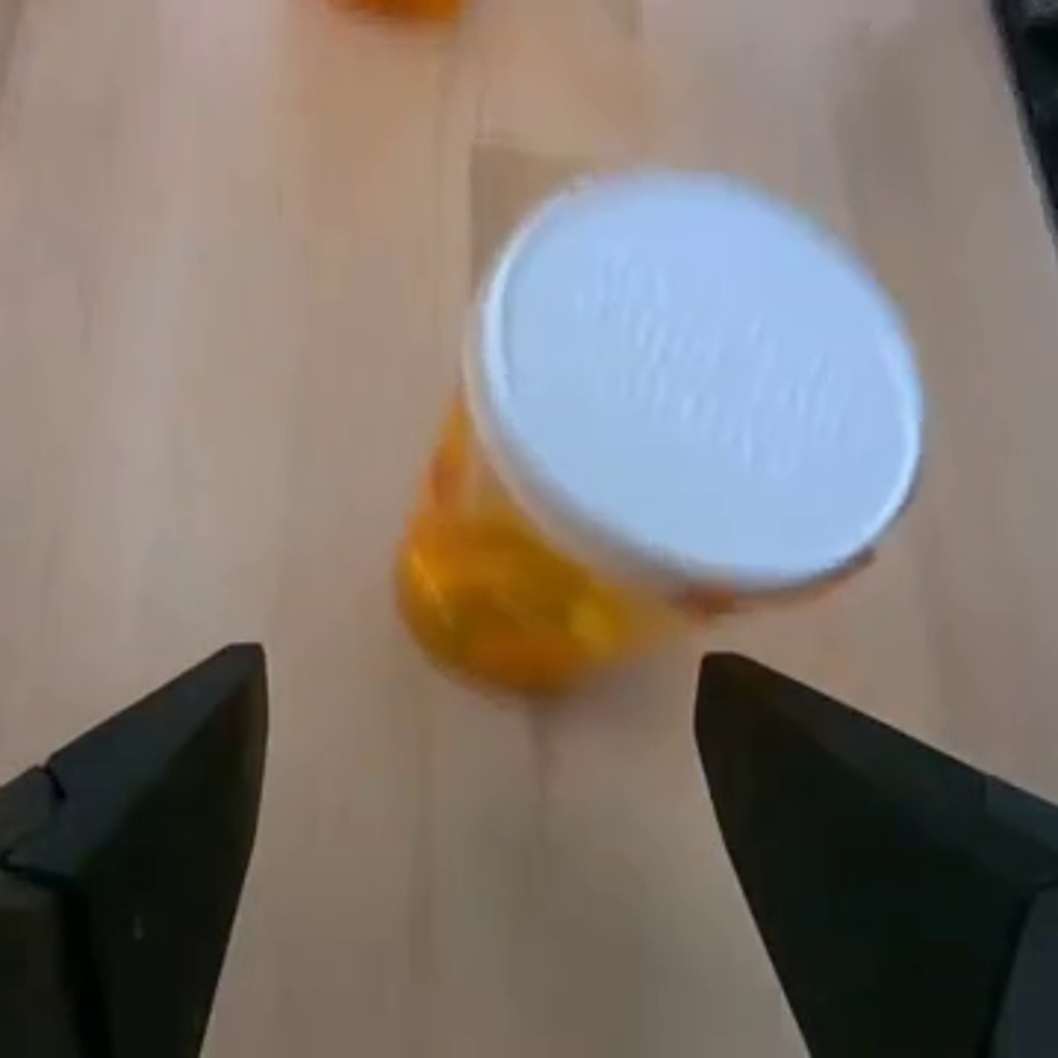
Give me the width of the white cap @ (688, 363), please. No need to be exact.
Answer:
2 in
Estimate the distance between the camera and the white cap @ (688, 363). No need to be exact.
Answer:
4 in
